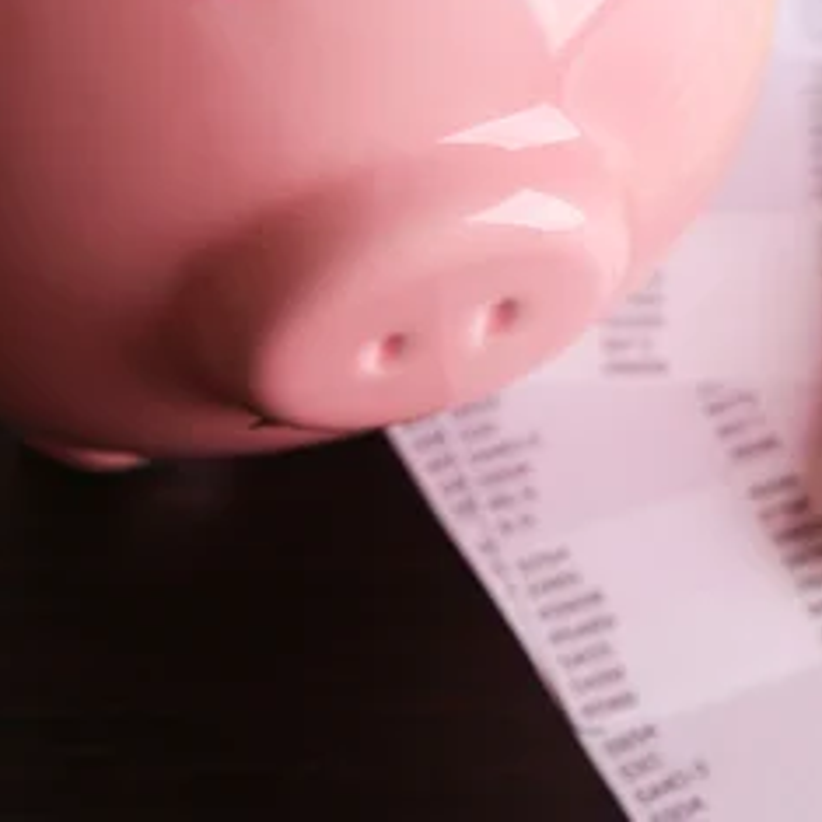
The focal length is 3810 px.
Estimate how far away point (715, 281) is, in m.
0.493
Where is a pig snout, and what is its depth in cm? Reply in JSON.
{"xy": [407, 292], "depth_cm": 39.1}
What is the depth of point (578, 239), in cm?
39.8
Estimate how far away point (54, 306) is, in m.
0.398
